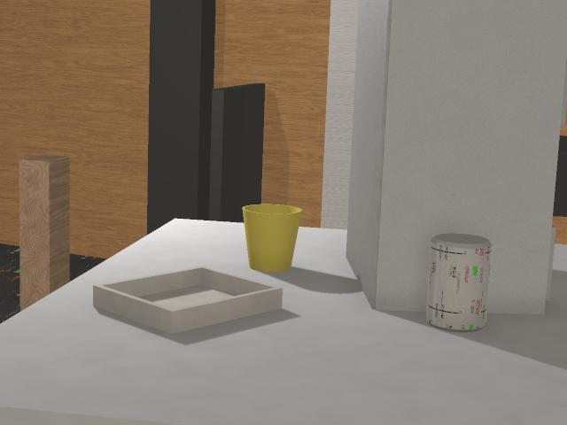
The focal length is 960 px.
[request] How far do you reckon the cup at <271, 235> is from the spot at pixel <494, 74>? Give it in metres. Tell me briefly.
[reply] Going straight from the cup at <271, 235> to the spot at pixel <494, 74> covers 0.42 m.
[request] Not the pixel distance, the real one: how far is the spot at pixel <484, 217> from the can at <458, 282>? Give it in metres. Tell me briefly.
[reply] The straight-line distance between the spot at pixel <484, 217> and the can at <458, 282> is 0.13 m.
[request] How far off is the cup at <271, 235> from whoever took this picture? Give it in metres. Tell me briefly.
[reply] The distance from the camera to the cup at <271, 235> is 1.43 m.
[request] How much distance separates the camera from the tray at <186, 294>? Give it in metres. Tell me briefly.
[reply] Relative to the camera, the tray at <186, 294> sits at a depth of 1.28 m.
